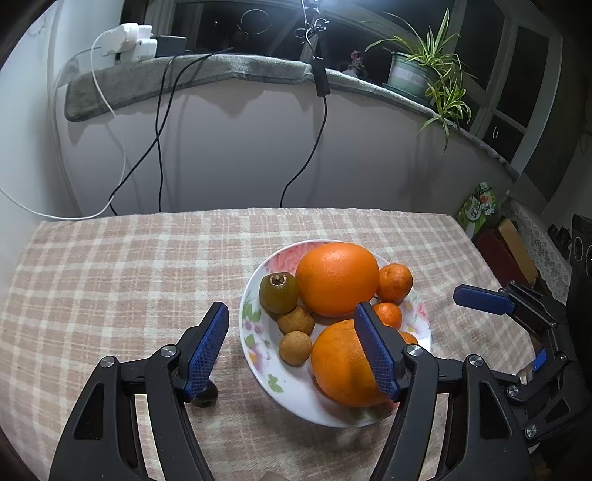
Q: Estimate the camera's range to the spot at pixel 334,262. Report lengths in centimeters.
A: 17.7 cm.
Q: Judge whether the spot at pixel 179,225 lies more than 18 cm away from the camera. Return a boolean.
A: True
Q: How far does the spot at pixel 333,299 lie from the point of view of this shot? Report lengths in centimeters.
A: 17.3 cm.
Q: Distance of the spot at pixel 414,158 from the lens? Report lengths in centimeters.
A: 48.6 cm.
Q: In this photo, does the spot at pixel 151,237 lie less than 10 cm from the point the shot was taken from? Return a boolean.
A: False
